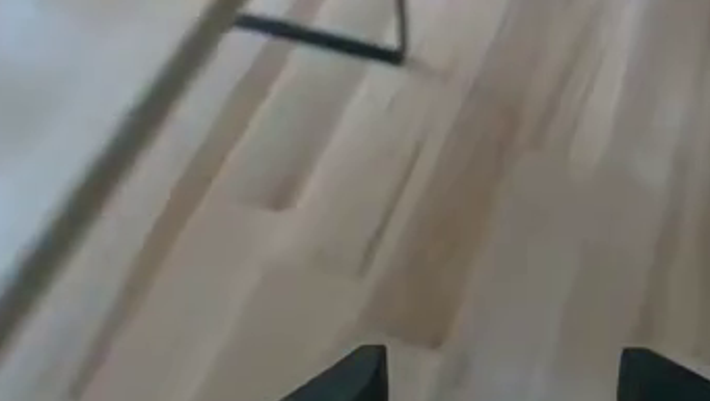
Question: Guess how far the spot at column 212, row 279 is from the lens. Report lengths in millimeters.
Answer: 314 millimeters

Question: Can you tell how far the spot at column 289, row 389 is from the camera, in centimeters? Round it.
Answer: 28 centimeters

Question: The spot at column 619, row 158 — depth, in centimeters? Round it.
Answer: 33 centimeters

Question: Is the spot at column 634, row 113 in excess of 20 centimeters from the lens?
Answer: yes

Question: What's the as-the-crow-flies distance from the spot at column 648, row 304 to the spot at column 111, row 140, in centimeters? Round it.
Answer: 23 centimeters

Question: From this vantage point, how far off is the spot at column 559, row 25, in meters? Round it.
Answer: 0.38 meters

